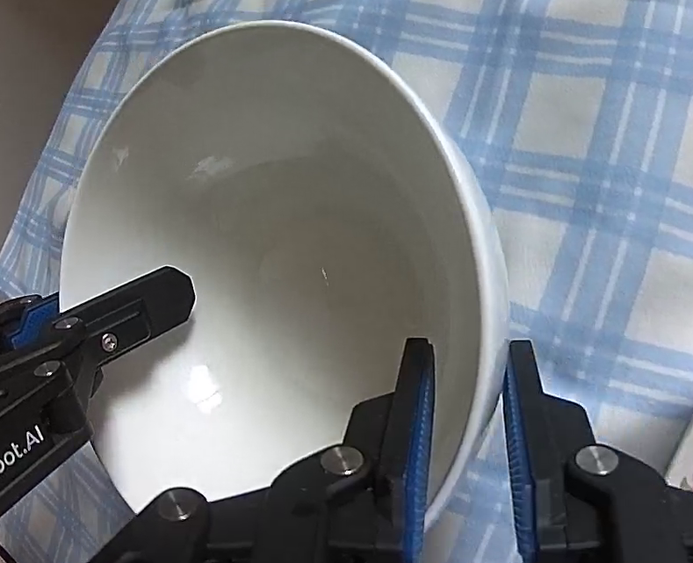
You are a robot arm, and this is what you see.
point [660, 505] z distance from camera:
0.062 m
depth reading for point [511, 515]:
0.158 m
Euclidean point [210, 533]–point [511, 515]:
0.116 m
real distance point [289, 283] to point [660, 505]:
0.131 m
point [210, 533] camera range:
0.075 m
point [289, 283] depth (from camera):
0.174 m
